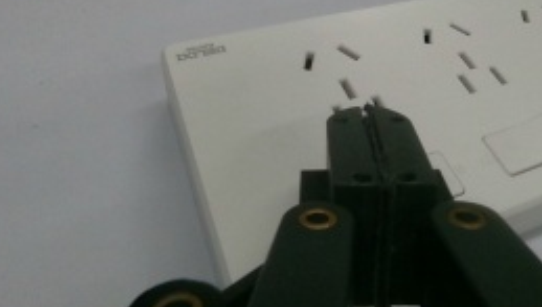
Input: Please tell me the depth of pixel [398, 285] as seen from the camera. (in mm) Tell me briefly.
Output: I'd say 81 millimeters.
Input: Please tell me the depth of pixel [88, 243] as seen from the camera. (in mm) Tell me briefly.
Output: I'd say 133 millimeters.
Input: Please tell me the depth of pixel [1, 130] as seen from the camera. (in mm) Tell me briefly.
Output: I'd say 154 millimeters.
